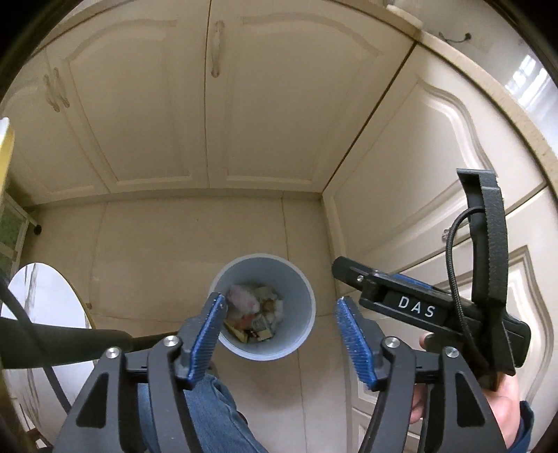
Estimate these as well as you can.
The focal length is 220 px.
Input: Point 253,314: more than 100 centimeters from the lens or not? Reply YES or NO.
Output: NO.
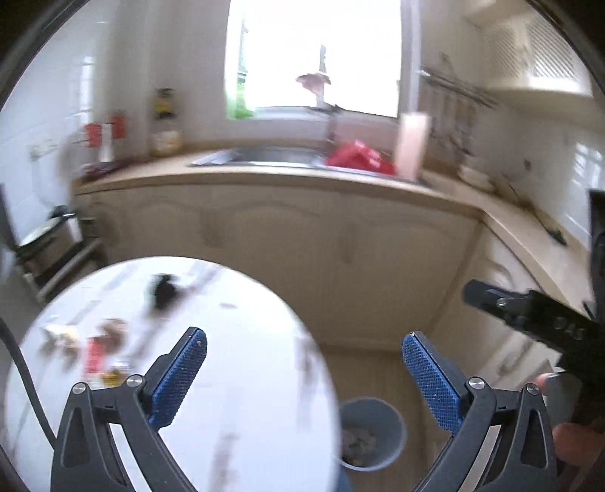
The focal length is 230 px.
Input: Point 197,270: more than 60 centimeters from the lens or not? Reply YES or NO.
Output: NO.
